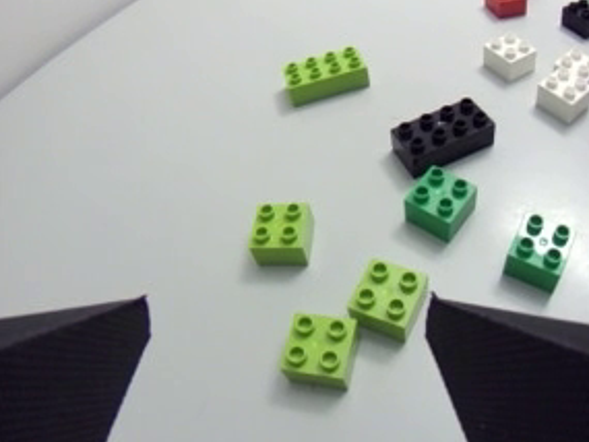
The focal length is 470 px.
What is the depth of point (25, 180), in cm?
40.1
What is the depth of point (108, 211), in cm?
34.1
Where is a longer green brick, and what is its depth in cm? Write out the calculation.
Position in the image: (331, 75)
Edge pixels: (285, 87), (364, 64)
Apparent span = √((364 − 285)² + (87 − 64)²) = 82 px
Physical span ≈ 6.4 cm
Distance = focal length × physical span / apparent span = 470 × 6.4 / 82 = 36.7 cm
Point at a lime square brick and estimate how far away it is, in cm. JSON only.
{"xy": [385, 298], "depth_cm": 22.1}
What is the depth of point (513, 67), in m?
0.317
